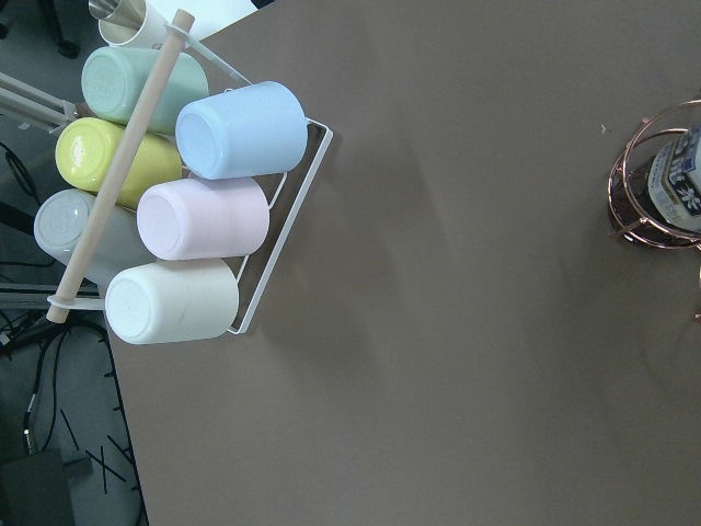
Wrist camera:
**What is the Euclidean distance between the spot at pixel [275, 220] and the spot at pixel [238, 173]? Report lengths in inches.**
5.2

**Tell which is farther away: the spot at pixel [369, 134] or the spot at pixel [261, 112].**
spot at pixel [369, 134]

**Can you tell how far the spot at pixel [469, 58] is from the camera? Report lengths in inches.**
18.9

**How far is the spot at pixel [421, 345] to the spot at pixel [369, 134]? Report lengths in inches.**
8.4

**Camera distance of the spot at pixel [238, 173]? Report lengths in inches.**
15.8

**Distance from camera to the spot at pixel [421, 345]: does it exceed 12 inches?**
Yes

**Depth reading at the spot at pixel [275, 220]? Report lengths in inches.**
20.9

